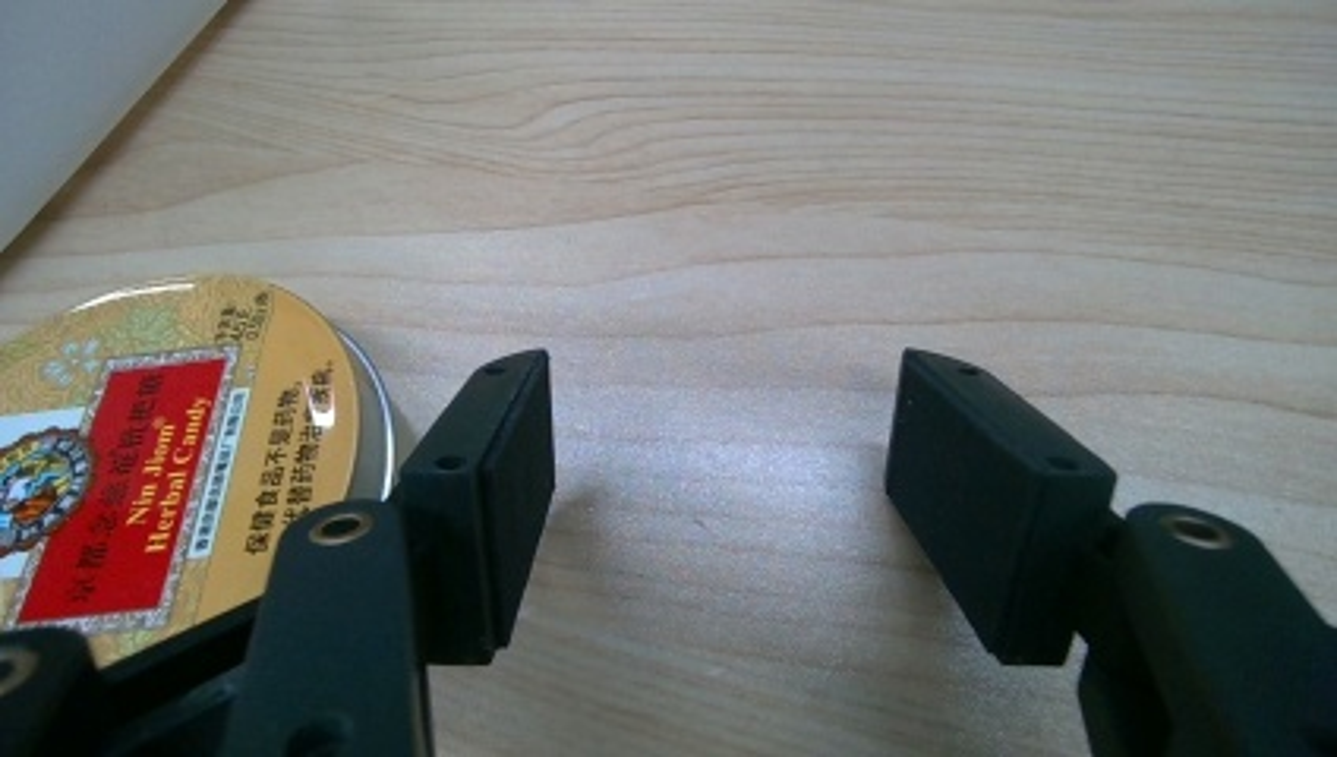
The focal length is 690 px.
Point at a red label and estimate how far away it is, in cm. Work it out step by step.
Location: (108, 556)
Edges: (91, 615), (154, 367)
Size in pixels = √((154 - 91)² + (615 - 367)²) = 256 px
Actual size ≈ 3.6 cm
Depth = focal length · actual size / size in pixels = 690 · 3.6 / 256 = 9.7 cm
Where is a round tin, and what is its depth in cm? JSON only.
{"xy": [197, 408], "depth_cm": 9.9}
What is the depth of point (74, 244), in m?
0.15
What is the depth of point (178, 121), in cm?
16.9
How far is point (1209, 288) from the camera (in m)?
0.12
